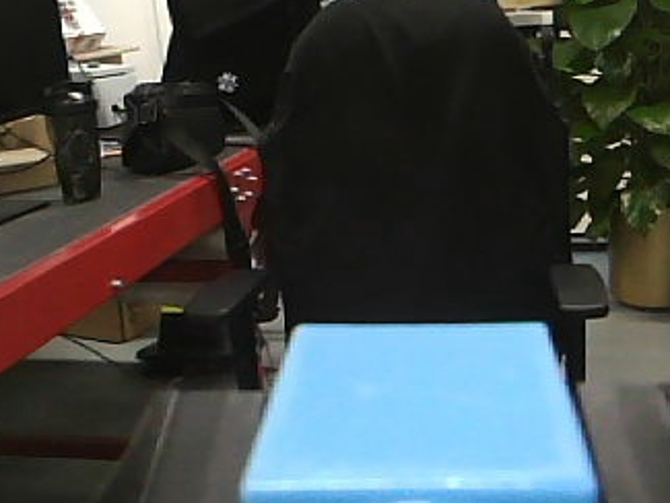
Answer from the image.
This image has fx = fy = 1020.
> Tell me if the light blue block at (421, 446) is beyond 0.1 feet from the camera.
Yes
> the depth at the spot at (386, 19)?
5.7 feet
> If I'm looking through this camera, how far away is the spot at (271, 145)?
5.9 feet
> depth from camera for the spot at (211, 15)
7.2 feet
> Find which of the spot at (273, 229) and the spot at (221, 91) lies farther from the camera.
The spot at (221, 91)
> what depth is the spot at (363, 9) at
5.8 feet
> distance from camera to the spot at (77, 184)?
5.9 feet
